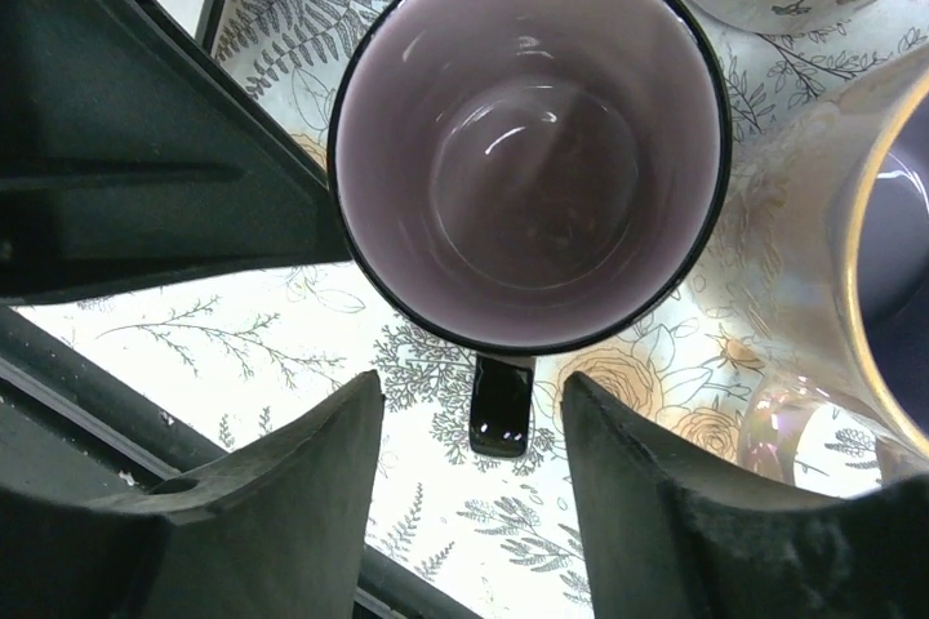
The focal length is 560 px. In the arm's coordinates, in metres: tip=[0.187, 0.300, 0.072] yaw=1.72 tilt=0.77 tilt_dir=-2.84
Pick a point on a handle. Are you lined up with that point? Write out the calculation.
Handle: at (501, 409)
Spot straight below the gripper: (470, 384)
Gap right in the picture: about 0.009 m
Gap up in the picture: about -0.004 m
Picture right, in the arm's axes = (cos(yaw), sin(yaw)) = (cos(1.72), sin(1.72)) = (-0.149, 0.989)
Picture up, in the arm's axes = (-sin(yaw), cos(yaw)) = (-0.989, -0.149)
Move = gap right * picture right + gap up * picture up = 0.009 * (-0.149, 0.989) + (-0.004) * (-0.989, -0.149) = (0.003, 0.009) m
New position = tip + move = (0.187, 0.300) + (0.003, 0.009) = (0.190, 0.309) m
Length of the move = sqrt(0.003^2 + 0.009^2) = 0.009 m
Lined up (within 0.02 m)? 0.009 < 0.02, so yes
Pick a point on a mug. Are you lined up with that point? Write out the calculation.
Mug: at (530, 134)
Spot straight below the gripper: (470, 384)
Gap right in the picture: about 0.013 m
Gap up in the picture: about 0.075 m
Picture right, in the arm's axes = (cos(yaw), sin(yaw)) = (cos(1.72), sin(1.72)) = (-0.149, 0.989)
Picture up, in the arm's axes = (-sin(yaw), cos(yaw)) = (-0.989, -0.149)
Move = gap right * picture right + gap up * picture up = 0.013 * (-0.149, 0.989) + 0.075 * (-0.989, -0.149) = (-0.076, 0.002) m
New position = tip + move = (0.187, 0.300) + (-0.076, 0.002) = (0.111, 0.302) m
Length of the move = sqrt((-0.076)^2 + 0.002^2) = 0.076 m
Lined up (within 0.02 m)? 0.076 >= 0.02, so no
